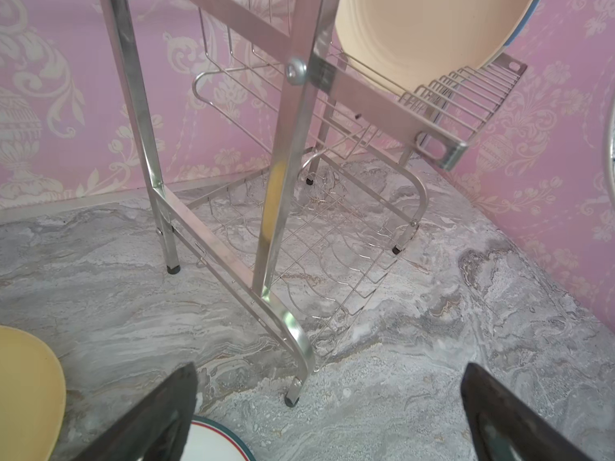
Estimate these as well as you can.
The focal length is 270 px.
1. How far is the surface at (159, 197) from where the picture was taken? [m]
about 0.29 m
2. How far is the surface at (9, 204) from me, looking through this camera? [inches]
about 16 in
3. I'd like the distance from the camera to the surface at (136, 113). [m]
about 0.24 m
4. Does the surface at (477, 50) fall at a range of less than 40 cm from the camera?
yes
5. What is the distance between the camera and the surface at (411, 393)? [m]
about 0.36 m
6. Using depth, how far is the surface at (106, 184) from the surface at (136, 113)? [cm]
about 30 cm
